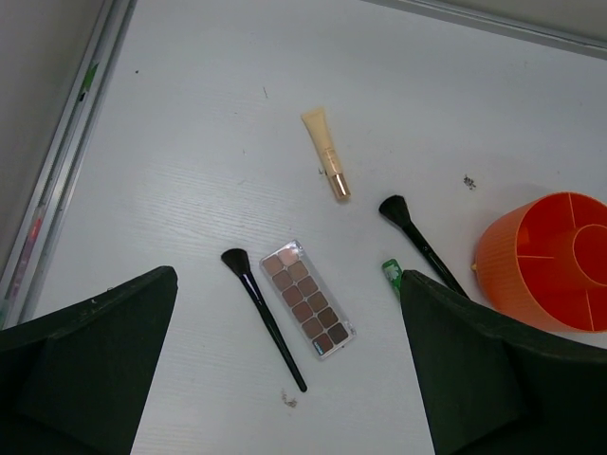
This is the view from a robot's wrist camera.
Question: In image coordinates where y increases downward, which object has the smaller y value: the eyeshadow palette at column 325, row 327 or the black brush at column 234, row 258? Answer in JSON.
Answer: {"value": "the black brush"}

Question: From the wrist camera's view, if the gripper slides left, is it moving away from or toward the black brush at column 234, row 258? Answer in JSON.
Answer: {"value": "toward"}

